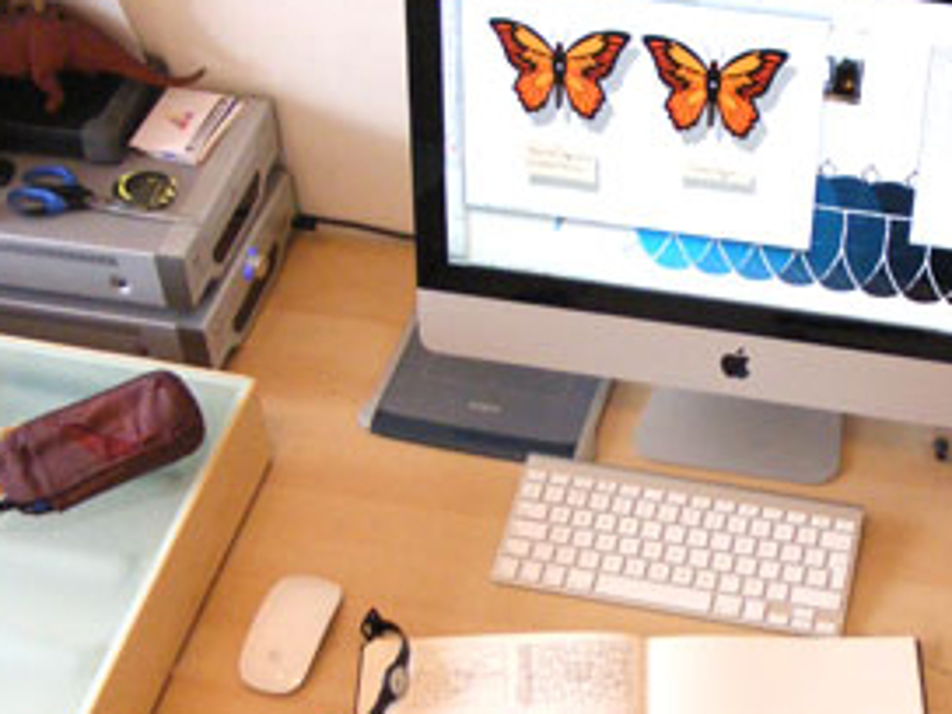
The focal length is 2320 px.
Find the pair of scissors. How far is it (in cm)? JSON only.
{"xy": [82, 197], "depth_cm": 195.4}
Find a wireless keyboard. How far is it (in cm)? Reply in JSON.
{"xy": [680, 547], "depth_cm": 182.8}
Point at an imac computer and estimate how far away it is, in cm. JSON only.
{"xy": [761, 180], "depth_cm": 173.5}
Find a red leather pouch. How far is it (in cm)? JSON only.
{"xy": [96, 442], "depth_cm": 179.4}
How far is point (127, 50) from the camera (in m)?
2.052
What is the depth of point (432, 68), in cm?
174.5
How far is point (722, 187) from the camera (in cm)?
174.5
